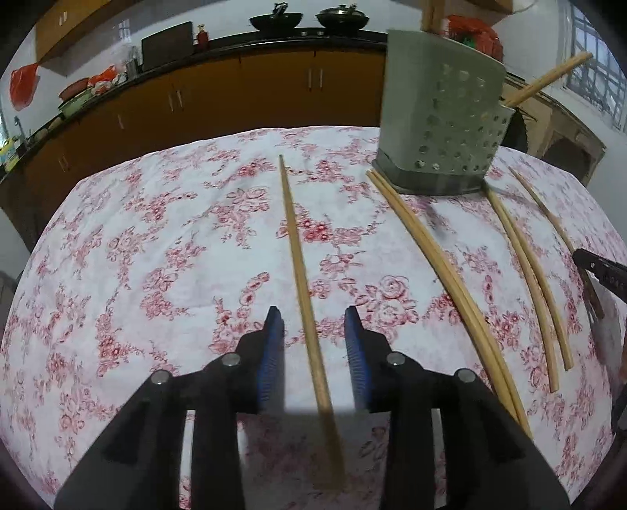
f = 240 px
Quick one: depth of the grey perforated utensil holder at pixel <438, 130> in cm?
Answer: 15.3 centimetres
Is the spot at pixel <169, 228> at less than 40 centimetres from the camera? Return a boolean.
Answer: True
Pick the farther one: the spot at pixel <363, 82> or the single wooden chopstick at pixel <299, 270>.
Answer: The spot at pixel <363, 82>
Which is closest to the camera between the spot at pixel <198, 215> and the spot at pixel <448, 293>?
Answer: The spot at pixel <448, 293>
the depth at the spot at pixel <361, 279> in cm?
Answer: 14.6 centimetres
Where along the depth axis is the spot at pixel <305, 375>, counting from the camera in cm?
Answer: 11.0 centimetres
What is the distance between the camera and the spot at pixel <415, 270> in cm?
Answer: 15.0 centimetres
